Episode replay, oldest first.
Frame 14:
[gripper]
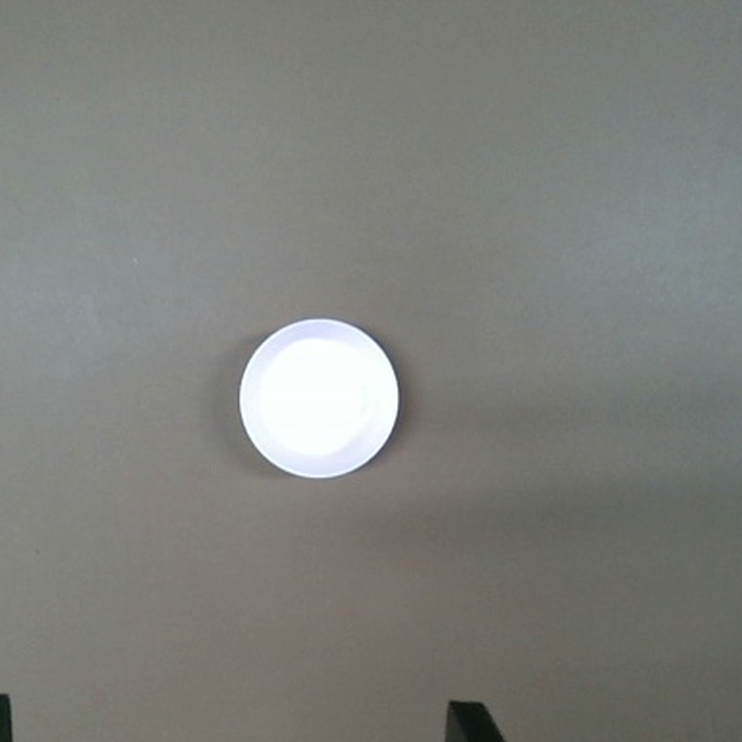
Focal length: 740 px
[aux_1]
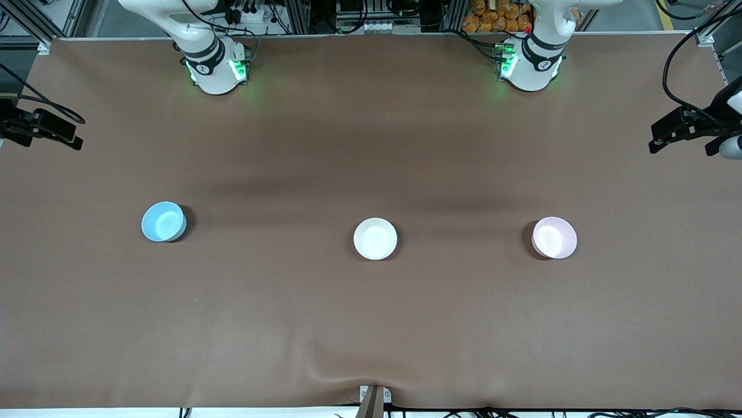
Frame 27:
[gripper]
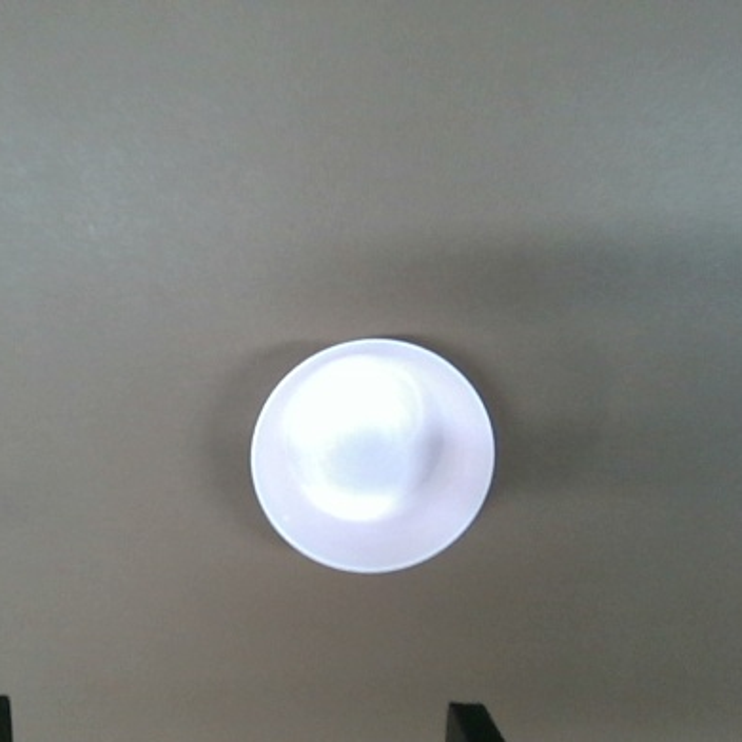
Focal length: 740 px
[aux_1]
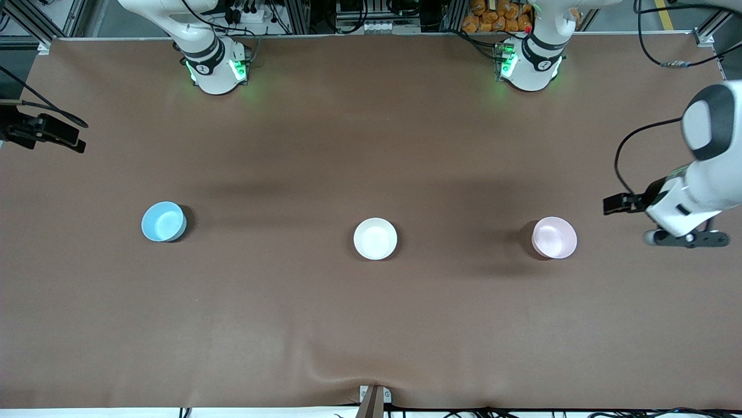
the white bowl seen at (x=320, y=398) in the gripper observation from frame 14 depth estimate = 59 centimetres
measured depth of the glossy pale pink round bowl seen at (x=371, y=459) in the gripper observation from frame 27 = 39 centimetres
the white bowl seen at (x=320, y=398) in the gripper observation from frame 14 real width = 13 centimetres
